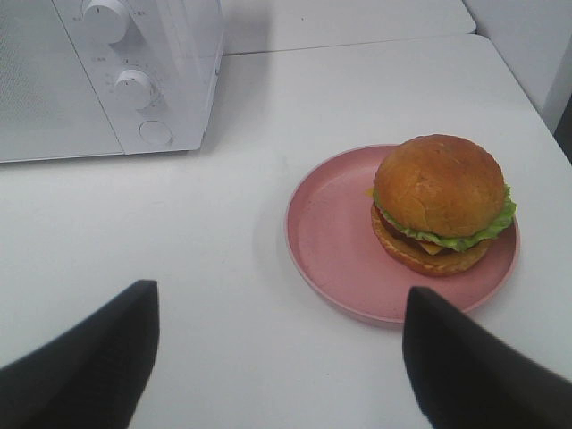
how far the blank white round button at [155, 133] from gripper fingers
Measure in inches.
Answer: 17.1 in
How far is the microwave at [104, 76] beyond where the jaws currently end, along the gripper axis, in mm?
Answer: 379 mm
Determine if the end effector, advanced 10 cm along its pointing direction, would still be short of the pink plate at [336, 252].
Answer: yes
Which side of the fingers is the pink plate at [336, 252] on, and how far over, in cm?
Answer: 5.4 cm to the right
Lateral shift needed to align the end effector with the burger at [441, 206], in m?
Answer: 0.123 m to the right
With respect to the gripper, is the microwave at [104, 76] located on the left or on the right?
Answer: left
